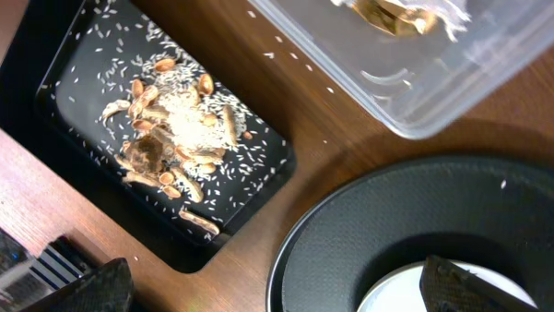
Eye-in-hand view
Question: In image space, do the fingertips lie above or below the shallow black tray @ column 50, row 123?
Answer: Below.

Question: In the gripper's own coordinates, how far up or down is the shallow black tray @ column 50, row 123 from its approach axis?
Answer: 3.0 centimetres down.

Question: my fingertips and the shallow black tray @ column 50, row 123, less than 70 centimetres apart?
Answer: Yes.

